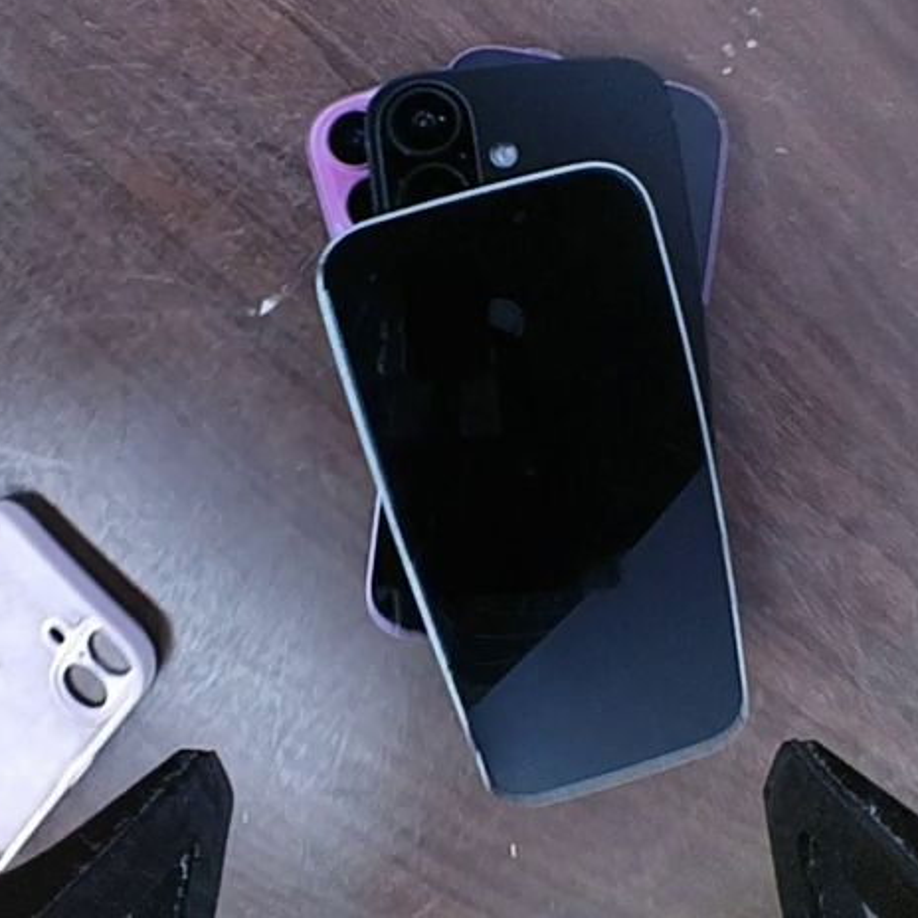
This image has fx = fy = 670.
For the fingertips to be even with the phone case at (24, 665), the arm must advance 6.5 centimetres.
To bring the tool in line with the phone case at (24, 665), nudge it left.
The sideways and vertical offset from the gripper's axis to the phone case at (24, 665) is 14.9 centimetres left and 4.9 centimetres down.
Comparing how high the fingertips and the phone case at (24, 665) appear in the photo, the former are lower.
